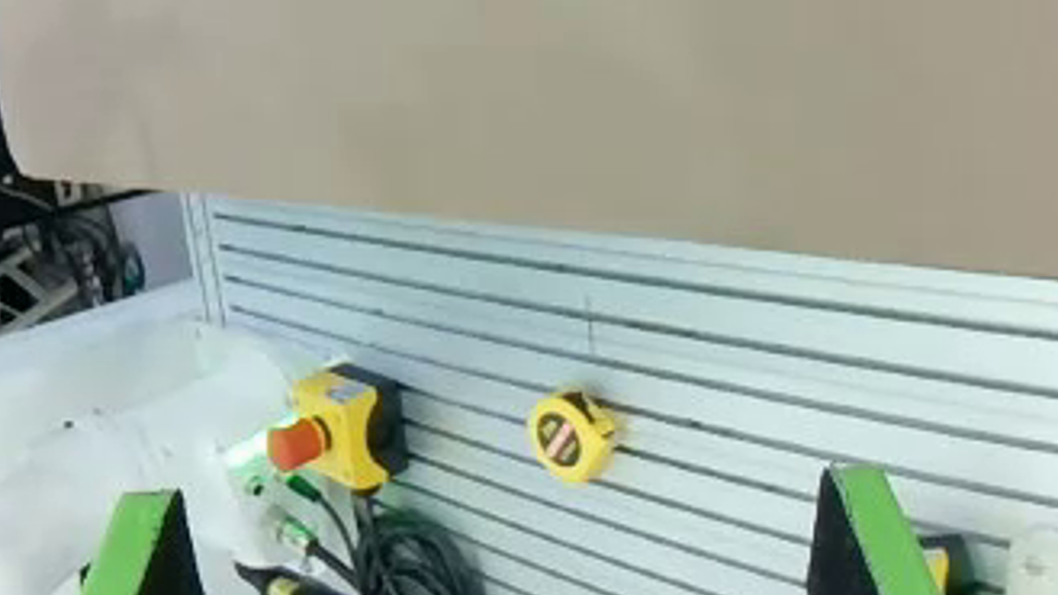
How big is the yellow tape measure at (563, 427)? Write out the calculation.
Physical span ≈ 5.9 cm
Endpoints: (539, 402), (600, 464)
Span in the image = √((600 - 539)² + (464 - 402)²) = 87 px
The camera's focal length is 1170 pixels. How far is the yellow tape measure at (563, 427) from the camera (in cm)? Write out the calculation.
Depth = focal length · physical span / span in the image = 1170 · 5.9 / 87 = 79.3 cm
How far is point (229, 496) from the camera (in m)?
0.966
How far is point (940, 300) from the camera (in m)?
0.559
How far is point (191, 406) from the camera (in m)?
0.981
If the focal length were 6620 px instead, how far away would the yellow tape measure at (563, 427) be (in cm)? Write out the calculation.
Depth = focal length · physical span / span in the image = 6620 · 5.9 / 87 = 448.9 cm
